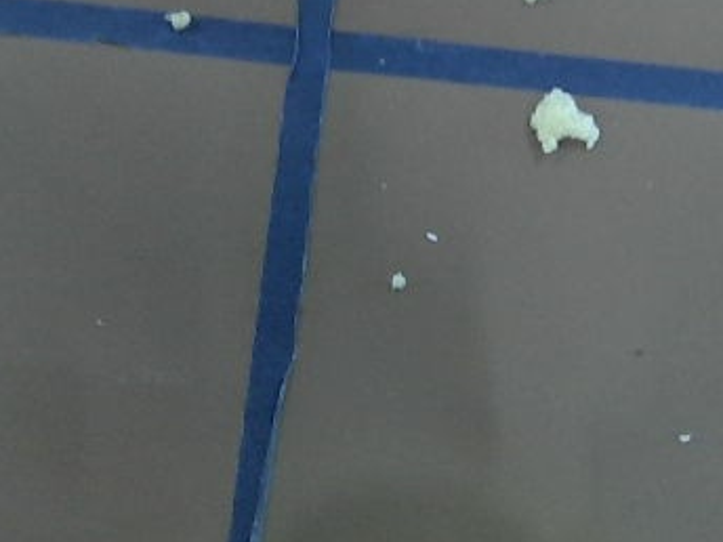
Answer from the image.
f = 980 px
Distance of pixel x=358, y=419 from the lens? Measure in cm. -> roughly 22.7 centimeters
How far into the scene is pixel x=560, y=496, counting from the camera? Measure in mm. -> roughly 225 millimeters
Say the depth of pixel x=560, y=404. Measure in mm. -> roughly 225 millimeters
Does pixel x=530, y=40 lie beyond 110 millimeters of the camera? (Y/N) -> Y
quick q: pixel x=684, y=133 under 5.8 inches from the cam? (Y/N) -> N
